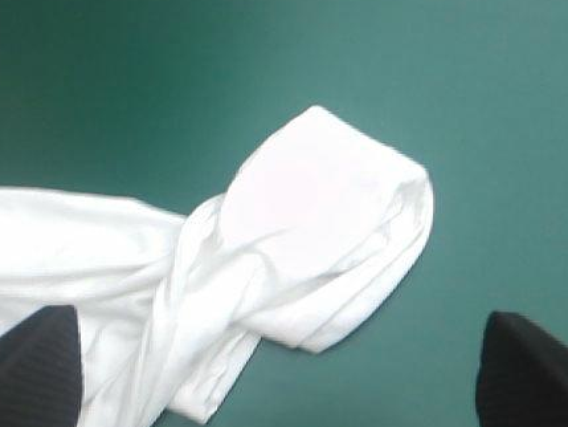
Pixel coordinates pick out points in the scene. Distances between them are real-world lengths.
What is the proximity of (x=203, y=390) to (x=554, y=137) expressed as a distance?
27.0 centimetres

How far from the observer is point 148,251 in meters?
0.41

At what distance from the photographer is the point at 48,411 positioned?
107 mm

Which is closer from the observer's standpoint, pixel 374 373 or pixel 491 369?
pixel 491 369

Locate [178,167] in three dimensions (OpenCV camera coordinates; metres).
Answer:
(-0.071, -0.031, 0.434)

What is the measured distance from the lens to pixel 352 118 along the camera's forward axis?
437mm

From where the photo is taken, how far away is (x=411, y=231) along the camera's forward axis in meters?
0.41

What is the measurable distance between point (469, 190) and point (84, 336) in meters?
0.25

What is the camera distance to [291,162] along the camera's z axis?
42.7cm

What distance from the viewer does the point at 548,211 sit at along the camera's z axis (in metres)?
0.41

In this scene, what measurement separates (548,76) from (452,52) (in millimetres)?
65

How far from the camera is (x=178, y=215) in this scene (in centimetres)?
42.1

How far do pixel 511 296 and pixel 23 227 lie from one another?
0.30 m

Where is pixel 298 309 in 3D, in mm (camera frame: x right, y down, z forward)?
(9, 57, 395)

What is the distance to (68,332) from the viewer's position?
0.375 feet

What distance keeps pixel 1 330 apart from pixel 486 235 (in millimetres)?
302

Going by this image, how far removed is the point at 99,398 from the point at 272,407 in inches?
3.84

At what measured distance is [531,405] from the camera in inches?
4.05

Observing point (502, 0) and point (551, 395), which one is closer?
point (551, 395)

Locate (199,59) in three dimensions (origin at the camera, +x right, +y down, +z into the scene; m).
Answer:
(-0.060, -0.110, 0.461)
